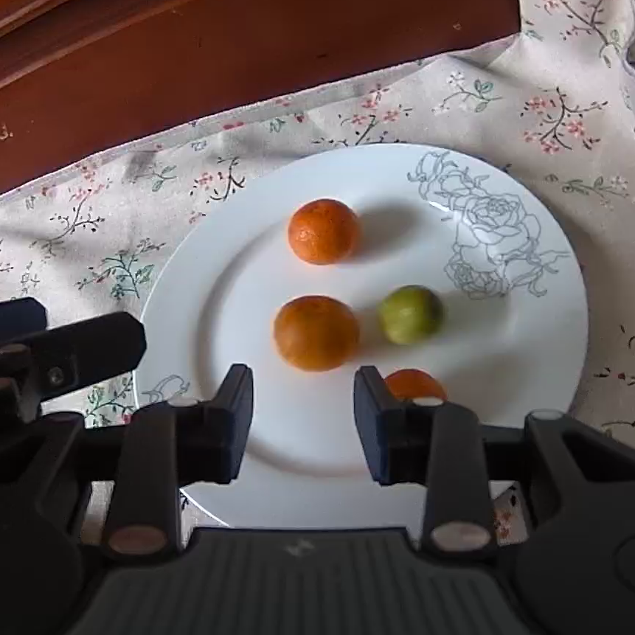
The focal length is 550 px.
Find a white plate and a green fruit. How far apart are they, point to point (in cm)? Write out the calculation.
White plate: pixel (513, 342), depth ~ 20.7 cm
Green fruit: pixel (409, 314), depth ~ 20.9 cm
Gap in the image plane ~ 4.5 cm
Depth gap = 20.9 - 20.7 = 0.2 cm
Distance = sqrt(gap in the image plane**2 + depth gap**2) = sqrt(4.5**2 + 0.2**2) = 4.5 cm
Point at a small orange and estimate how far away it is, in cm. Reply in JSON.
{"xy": [414, 385], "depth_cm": 18.7}
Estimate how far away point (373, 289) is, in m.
0.25
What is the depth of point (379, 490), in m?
0.19
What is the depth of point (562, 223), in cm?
23.5
